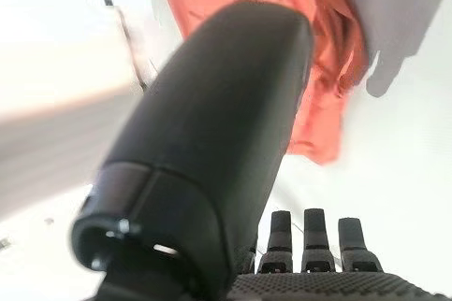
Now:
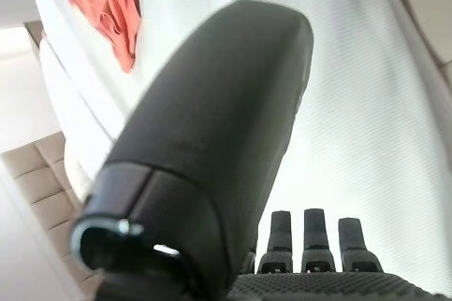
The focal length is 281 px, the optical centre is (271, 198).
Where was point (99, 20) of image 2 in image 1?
hidden
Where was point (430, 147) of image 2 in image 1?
out of view
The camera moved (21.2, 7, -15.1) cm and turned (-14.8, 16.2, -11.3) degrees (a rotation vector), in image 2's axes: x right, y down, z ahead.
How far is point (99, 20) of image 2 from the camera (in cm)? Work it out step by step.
Match in image 1: hidden, so can't triangulate
Depth by eye ≈ 45.3 cm
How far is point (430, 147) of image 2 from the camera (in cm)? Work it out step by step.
Match in image 1: out of view, so can't triangulate
Depth by eye ≈ 28.1 cm
